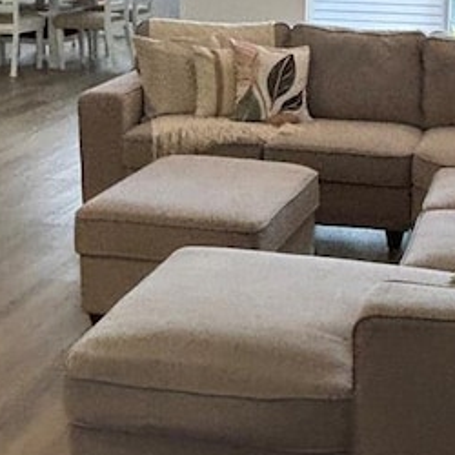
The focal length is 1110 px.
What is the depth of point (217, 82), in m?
4.82
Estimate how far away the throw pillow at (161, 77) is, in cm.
480.5
